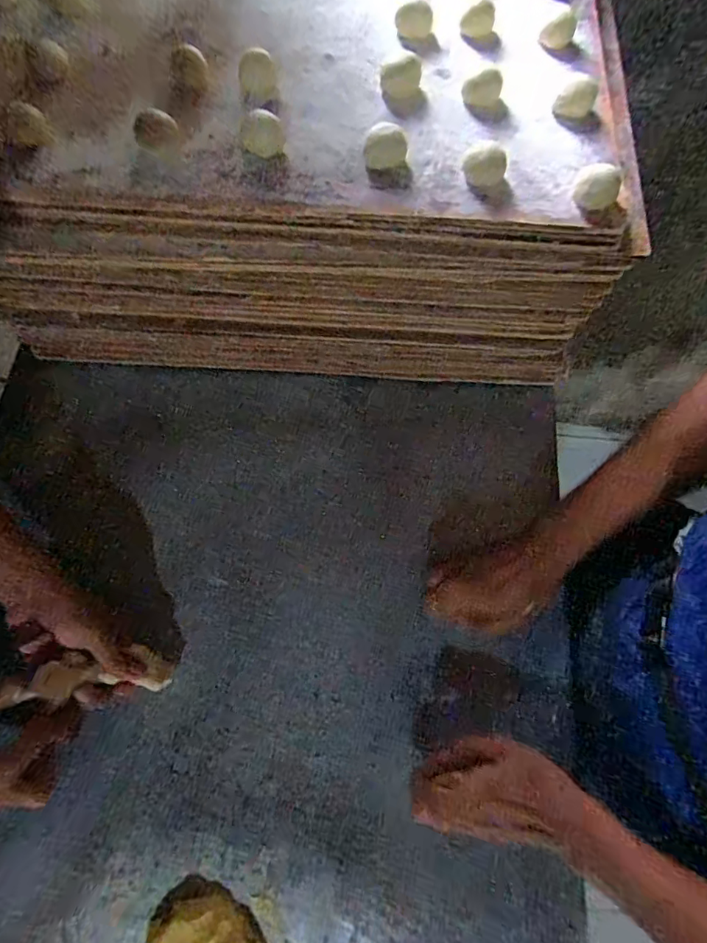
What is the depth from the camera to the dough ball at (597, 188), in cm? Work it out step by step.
Edges: (597, 163), (597, 212)
True size parallel to the image plane: about 3.7 cm
Size in the image = 212 - 163 = 49 px
Focal length: about 490 px
Depth = focal length * true size / size in the image = 490 * 3.7 / 49 = 37.0 cm
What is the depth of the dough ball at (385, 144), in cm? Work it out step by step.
Edges: (385, 122), (385, 172)
True size parallel to the image plane: about 3.8 cm
Size in the image = 172 - 122 = 50 px
Depth = focal length * true size / size in the image = 490 * 3.8 / 50 = 37.2 cm
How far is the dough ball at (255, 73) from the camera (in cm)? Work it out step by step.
Edges: (258, 47), (258, 99)
True size parallel to the image plane: about 4.4 cm
Size in the image = 99 - 47 = 52 px
Depth = focal length * true size / size in the image = 490 * 4.4 / 52 = 41.5 cm
